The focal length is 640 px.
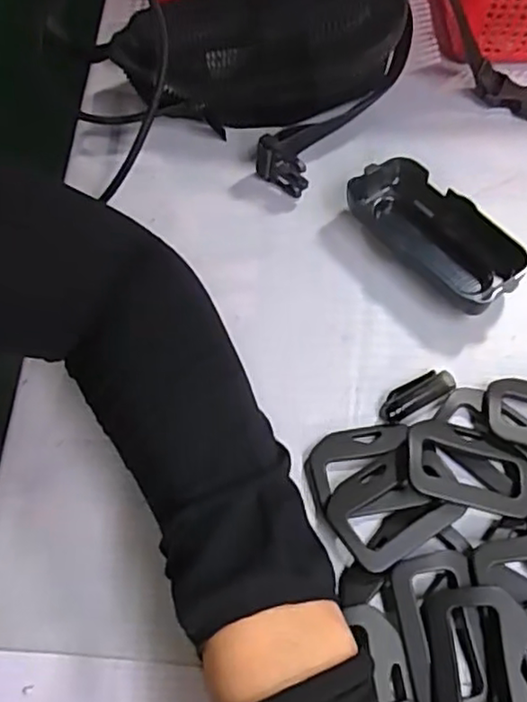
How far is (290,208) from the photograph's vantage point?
1.295 feet

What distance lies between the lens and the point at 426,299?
361mm

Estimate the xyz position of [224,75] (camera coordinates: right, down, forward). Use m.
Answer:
(-0.025, -0.177, 0.397)

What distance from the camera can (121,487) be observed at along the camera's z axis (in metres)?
0.313

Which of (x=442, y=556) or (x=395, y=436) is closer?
(x=442, y=556)

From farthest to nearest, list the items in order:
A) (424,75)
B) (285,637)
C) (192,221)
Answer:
(424,75) → (192,221) → (285,637)

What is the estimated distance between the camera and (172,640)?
279mm

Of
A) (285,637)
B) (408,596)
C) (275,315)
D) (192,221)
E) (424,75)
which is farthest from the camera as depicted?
(424,75)

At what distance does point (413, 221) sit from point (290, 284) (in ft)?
0.296

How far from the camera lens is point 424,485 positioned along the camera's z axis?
29.1 cm

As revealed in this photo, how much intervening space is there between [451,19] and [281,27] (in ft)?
0.550

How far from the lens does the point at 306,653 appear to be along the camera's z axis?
213 millimetres

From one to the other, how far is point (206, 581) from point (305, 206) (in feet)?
0.803

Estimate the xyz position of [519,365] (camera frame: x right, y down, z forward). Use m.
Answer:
(0.136, 0.006, 0.337)

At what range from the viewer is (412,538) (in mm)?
283

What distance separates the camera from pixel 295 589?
22.5 cm

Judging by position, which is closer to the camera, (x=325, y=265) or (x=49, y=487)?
(x=49, y=487)

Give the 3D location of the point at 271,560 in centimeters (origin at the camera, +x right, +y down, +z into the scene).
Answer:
(0.3, 7.2, 22.6)

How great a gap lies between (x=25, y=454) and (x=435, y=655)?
0.680ft

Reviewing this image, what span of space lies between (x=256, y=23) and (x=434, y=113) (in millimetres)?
141

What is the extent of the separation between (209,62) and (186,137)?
5.5cm

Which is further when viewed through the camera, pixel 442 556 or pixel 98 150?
pixel 98 150

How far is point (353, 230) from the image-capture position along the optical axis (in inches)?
15.17
